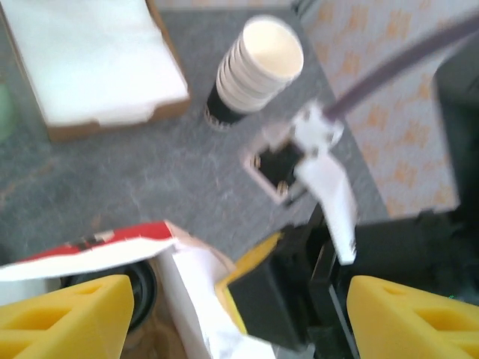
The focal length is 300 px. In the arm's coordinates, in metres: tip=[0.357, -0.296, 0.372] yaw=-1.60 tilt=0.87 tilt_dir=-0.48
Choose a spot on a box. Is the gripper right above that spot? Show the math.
Box: pixel (112, 120)
Where the gripper would land: (136, 279)
Offset right in the image ≈ -0.039 m
Offset up in the image ≈ 0.210 m
Image right, in the arm's axes = (cos(yaw), sin(yaw)) = (cos(-1.60), sin(-1.60)) = (-0.029, -1.000)
Image up, in the arm's axes = (-sin(yaw), cos(yaw)) = (1.000, -0.029)
Move = offset right × image right + offset up × image up = -0.039 × (-0.029, -1.000) + 0.210 × (1.000, -0.029) = (0.211, 0.033) m
New position = tip + move = (0.357, -0.296) + (0.211, 0.033) = (0.568, -0.263) m
Distance to move = √(0.211² + 0.033²) = 0.214 m
Lined up (within 0.02 m)? 0.214 ≥ 0.02, so no
